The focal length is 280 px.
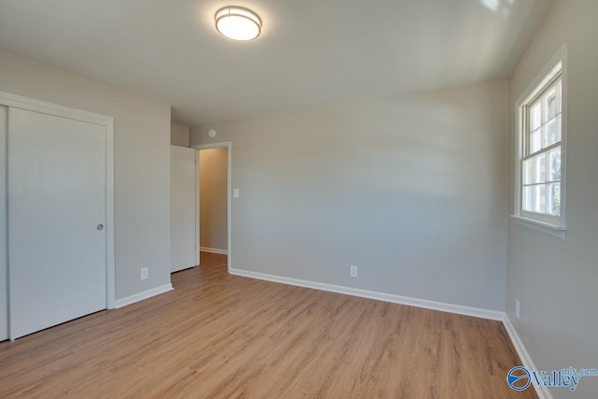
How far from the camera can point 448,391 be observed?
174 cm

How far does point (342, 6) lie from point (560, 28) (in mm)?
1229

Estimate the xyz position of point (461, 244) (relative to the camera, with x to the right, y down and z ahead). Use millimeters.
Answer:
(1676, 464, 2859)

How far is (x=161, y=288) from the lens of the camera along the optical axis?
344 cm

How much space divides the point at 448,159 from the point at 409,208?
0.65m

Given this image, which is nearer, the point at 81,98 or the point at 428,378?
the point at 428,378

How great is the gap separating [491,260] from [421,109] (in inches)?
66.9

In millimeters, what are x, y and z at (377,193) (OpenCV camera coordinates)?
(927, -66, 3246)

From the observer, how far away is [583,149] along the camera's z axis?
4.31 feet

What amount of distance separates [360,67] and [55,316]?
3578 millimetres

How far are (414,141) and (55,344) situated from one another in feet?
12.5

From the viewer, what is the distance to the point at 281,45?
210 cm

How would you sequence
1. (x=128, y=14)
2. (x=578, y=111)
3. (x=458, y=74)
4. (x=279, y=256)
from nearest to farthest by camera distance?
(x=578, y=111) → (x=128, y=14) → (x=458, y=74) → (x=279, y=256)

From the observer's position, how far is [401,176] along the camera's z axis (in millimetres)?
3119

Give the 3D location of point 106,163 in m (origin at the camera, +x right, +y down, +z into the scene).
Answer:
(-2.00, -0.38, 2.87)

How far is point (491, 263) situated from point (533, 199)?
876mm

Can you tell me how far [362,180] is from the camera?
3330mm

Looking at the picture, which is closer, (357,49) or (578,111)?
(578,111)

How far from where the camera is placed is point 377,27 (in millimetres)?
1868

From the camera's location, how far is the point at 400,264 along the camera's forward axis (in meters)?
3.15

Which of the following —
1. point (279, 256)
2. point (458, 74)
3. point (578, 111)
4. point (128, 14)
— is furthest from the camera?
point (279, 256)

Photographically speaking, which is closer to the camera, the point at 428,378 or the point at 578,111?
the point at 578,111

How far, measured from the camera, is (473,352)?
2150mm
